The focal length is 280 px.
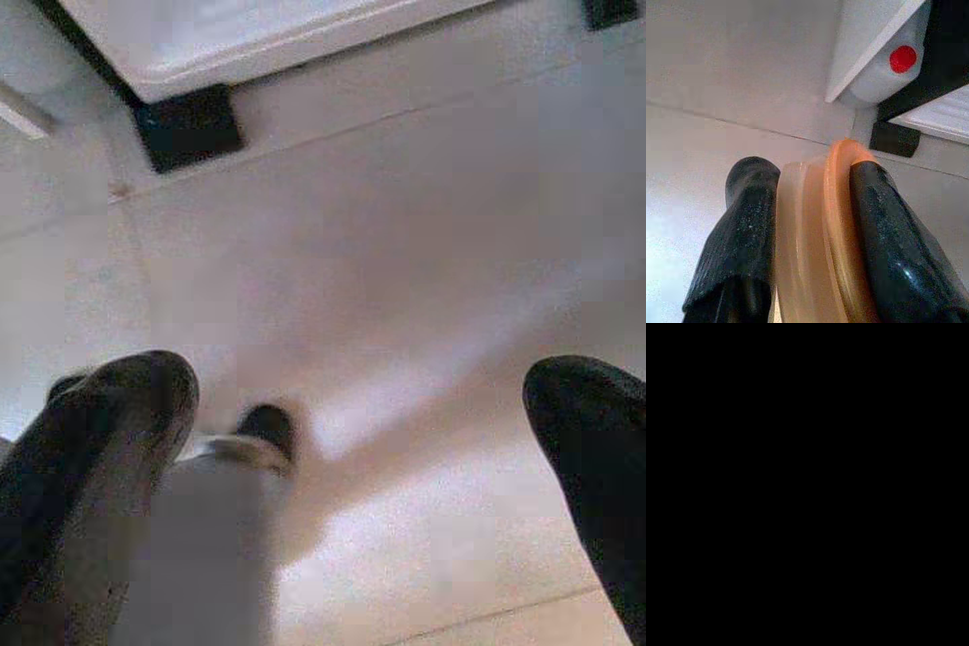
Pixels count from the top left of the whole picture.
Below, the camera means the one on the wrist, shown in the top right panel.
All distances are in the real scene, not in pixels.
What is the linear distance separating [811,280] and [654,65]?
0.698 metres

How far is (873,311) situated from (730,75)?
2.151 feet

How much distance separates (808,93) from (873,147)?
207 millimetres

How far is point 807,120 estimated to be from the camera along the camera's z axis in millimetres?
667

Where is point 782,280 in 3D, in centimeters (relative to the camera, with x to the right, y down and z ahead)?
(-0.6, 3.0, 6.8)

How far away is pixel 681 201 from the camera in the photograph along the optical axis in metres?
0.605

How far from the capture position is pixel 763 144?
0.645m

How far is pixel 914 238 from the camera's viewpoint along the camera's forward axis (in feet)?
0.203

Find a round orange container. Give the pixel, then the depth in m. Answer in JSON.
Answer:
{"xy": [824, 236], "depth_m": 0.073}

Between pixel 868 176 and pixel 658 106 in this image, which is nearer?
pixel 868 176

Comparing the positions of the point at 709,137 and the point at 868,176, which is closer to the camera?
the point at 868,176

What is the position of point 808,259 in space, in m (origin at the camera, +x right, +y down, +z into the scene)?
(0.000, 0.025, 0.069)

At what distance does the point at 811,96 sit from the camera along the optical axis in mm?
671

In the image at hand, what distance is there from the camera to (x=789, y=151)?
2.157ft

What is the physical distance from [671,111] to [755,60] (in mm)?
230

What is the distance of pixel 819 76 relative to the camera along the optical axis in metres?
0.675

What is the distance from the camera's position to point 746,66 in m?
0.647

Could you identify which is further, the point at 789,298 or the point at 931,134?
the point at 931,134
